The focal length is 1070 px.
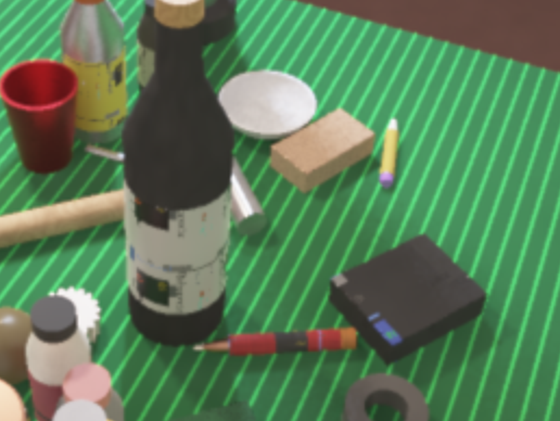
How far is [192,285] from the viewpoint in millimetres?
773

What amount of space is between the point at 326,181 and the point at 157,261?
0.252 metres

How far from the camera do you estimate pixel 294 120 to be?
100.9cm

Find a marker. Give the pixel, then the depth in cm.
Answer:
(283, 341), 81.5 cm

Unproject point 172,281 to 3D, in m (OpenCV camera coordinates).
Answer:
(-0.077, 0.051, 0.767)

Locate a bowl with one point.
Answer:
(268, 105)

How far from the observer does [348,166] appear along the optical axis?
0.975m

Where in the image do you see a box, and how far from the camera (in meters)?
(406,298), 0.838 meters

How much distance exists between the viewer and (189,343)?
82.3 centimetres

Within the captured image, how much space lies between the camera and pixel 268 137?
3.194 ft

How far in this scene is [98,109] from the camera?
94.6cm

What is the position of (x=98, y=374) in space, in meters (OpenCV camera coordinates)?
(-0.115, 0.104, 0.677)

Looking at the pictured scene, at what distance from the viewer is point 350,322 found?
2.781ft

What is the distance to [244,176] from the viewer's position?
36.54 inches

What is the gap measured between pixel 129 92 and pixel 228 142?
34.8cm

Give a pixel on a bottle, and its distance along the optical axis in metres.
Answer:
(176,181), 0.695 metres
